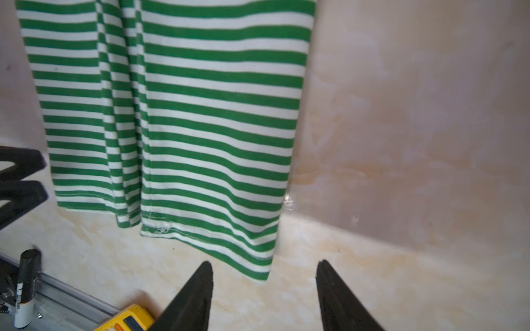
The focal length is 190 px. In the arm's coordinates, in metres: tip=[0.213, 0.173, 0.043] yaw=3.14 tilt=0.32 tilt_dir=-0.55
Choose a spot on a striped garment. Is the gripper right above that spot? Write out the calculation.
Striped garment: pixel (177, 100)
Going straight down, the gripper lands at: (274, 229)
Gap right in the image ~ -0.059 m
Gap up in the image ~ 0.077 m
Image right, in the arm's axes = (cos(yaw), sin(yaw)) = (cos(3.14), sin(3.14)) = (-1.000, 0.002)
Image up, in the arm's axes = (-sin(yaw), cos(yaw)) = (-0.002, -1.000)
Move = gap right * image right + gap up * image up = -0.059 * (-1.000, 0.002) + 0.077 * (-0.002, -1.000) = (0.059, -0.077) m
Goal = tip + move = (0.213, 0.173) + (0.059, -0.077) = (0.272, 0.096) m
Length of the move = sqrt(0.059**2 + (-0.077)**2) = 0.097 m
Lined up (within 0.02 m)? 0.097 >= 0.02, so no
